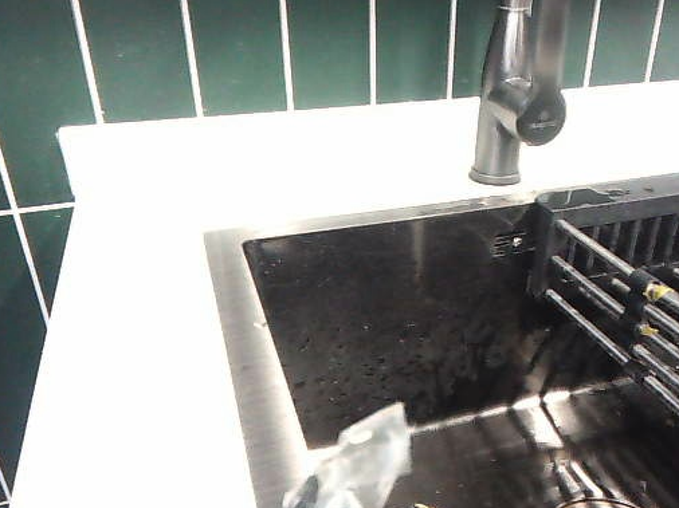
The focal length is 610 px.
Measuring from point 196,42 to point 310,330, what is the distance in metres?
0.24

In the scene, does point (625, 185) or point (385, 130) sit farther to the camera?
point (385, 130)

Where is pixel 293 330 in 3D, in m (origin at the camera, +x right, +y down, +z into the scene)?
(-0.035, 0.058, 0.461)

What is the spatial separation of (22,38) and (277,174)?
0.694 ft

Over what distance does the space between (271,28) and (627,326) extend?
1.171ft

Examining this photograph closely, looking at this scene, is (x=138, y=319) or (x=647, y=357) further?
(x=647, y=357)

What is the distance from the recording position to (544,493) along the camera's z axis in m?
0.47

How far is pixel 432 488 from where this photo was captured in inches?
18.73

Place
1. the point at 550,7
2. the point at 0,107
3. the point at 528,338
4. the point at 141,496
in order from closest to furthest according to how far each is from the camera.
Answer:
the point at 141,496
the point at 550,7
the point at 0,107
the point at 528,338

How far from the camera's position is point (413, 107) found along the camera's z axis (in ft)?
1.84

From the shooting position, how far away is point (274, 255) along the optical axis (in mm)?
433

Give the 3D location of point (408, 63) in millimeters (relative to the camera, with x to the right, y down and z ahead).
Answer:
(63, -172, 550)

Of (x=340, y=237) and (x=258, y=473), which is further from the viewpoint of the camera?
(x=340, y=237)

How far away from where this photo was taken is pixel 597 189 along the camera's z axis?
0.49 m

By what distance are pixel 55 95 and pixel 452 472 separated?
0.43m

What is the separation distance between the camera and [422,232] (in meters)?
0.46

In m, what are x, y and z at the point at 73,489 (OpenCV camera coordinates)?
(-0.099, 0.089, 0.237)

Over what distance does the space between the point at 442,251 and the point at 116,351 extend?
9.95 inches

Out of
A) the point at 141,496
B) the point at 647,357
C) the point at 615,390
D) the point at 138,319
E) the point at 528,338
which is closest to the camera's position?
the point at 141,496

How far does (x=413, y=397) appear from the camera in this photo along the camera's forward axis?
522mm

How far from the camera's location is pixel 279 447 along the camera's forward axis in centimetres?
24.9

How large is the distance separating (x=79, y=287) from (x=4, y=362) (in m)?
0.24

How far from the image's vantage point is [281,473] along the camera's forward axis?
0.24 meters
